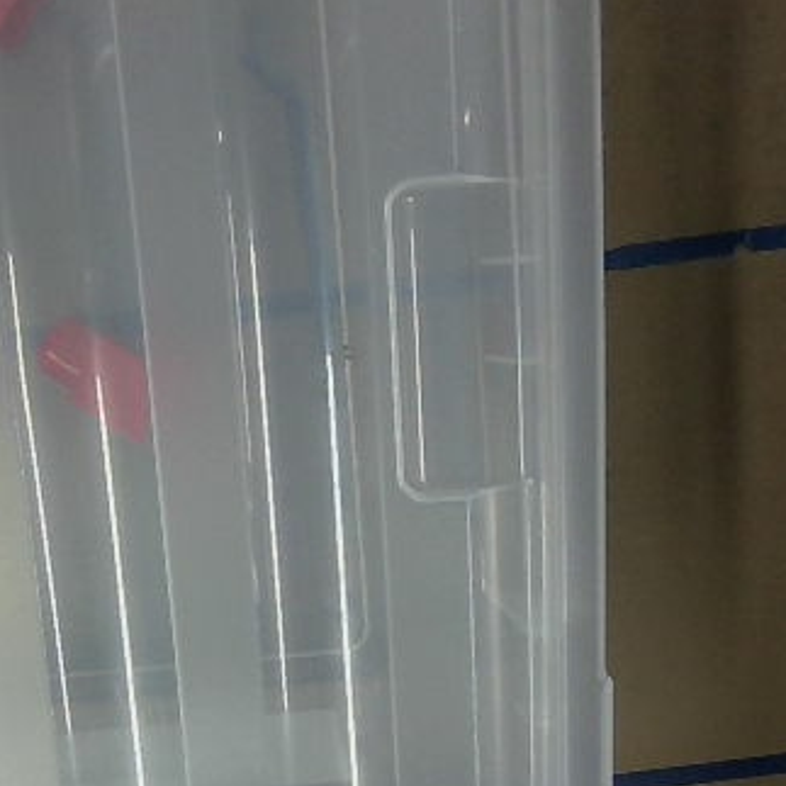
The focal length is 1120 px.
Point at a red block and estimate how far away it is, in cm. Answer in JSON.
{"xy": [100, 373], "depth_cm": 38.5}
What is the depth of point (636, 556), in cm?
50.0
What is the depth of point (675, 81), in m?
0.456
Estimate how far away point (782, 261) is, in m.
0.473
